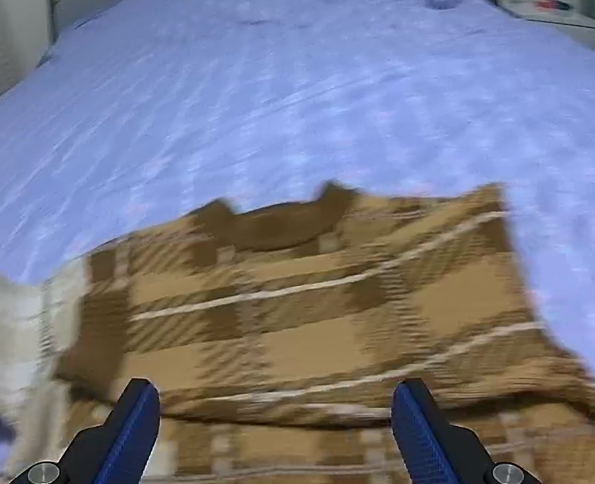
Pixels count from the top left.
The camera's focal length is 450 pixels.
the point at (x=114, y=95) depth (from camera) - 73 cm
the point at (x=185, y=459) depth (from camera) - 21 cm
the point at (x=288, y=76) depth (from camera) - 66 cm
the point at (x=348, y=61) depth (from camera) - 68 cm
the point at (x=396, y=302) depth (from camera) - 28 cm
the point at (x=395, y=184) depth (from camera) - 39 cm
